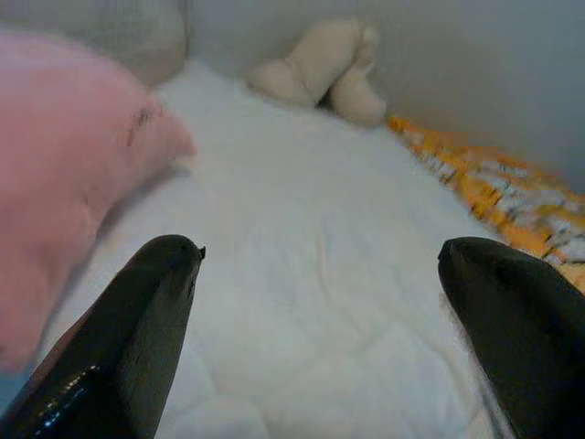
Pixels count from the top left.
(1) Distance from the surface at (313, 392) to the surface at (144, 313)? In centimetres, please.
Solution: 30.9
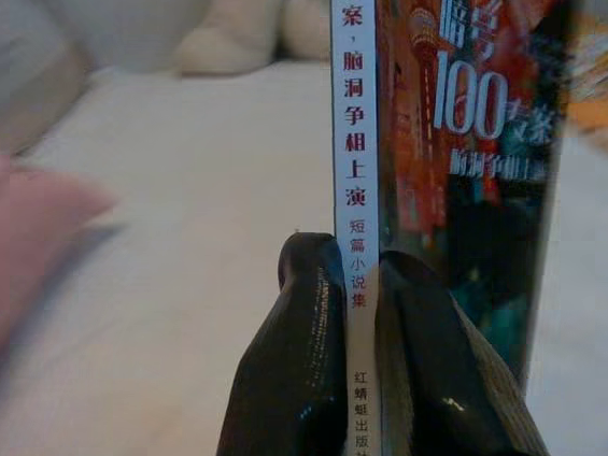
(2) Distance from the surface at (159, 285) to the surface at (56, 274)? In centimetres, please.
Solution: 9.6
